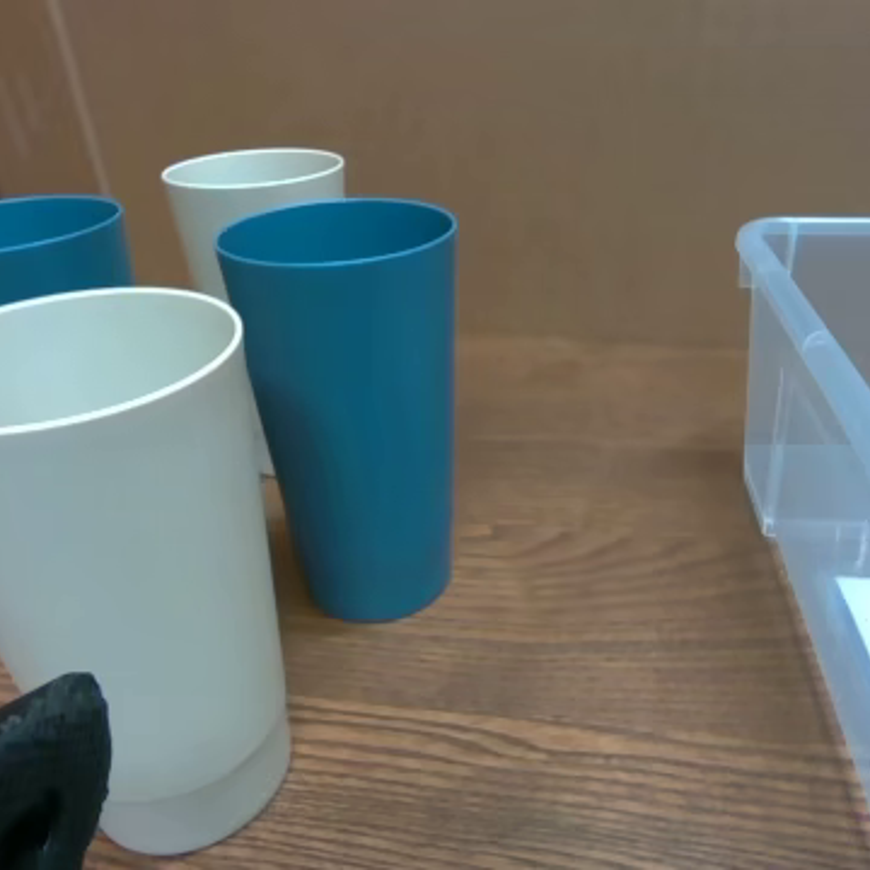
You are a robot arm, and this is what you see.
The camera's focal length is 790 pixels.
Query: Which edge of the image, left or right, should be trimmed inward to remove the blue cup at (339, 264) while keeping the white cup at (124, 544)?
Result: right
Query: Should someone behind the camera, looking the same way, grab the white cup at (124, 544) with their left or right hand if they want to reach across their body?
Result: right
